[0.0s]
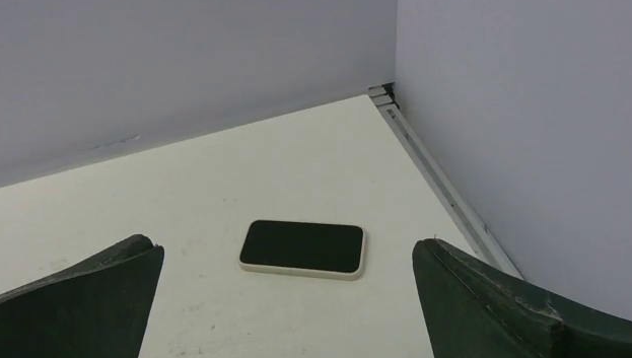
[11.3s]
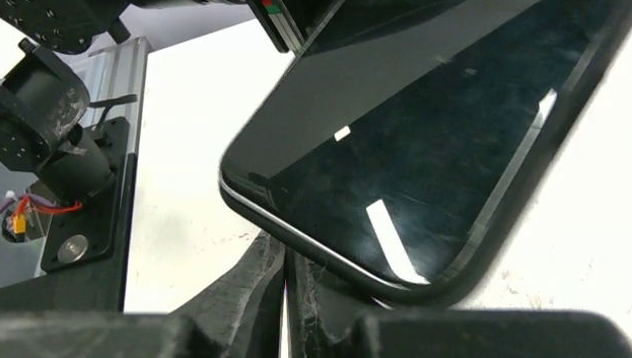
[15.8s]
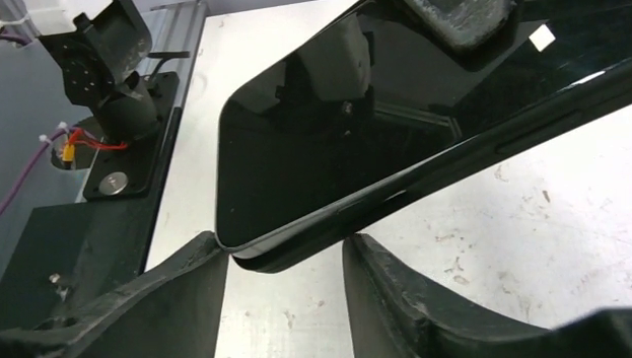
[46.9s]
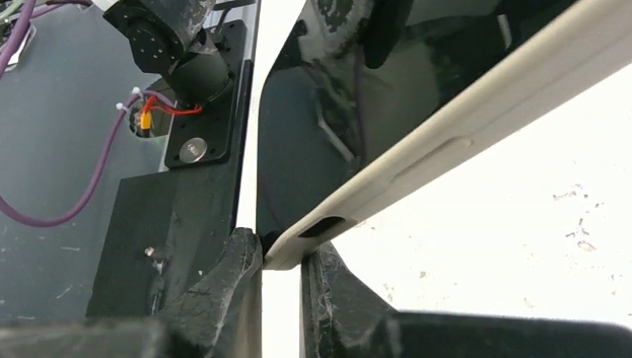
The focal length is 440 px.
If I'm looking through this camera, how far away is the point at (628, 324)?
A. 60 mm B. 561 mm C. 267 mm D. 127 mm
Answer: C
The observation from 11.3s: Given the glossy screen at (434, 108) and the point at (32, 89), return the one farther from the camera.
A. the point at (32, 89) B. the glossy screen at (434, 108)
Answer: A
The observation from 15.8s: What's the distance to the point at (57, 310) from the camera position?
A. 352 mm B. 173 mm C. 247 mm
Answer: A
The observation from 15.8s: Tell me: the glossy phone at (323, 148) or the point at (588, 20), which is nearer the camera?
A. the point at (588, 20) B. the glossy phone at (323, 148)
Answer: A
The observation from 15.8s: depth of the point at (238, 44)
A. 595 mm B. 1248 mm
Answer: A
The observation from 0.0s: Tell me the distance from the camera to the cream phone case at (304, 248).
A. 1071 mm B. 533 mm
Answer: B
